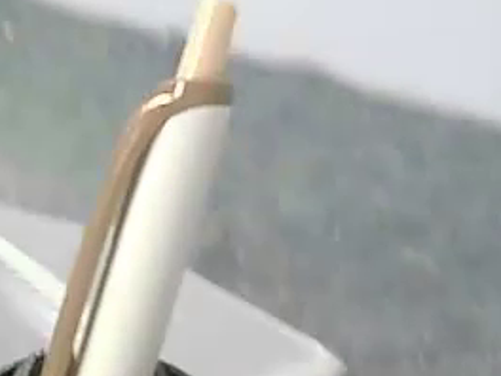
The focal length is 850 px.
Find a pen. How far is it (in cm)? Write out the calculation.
Position in the image: (141, 234)
Opposite edges: (58, 318), (160, 349)
Apparent size = sqrt((160 - 58)^2 + (349 - 318)^2) = 107 px
Real size ≈ 1.6 cm
Distance from the camera = focal length * real size / apparent size = 850 * 1.6 / 107 = 12.7 cm
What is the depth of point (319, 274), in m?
0.50
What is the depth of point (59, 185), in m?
0.61
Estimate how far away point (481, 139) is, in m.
0.57
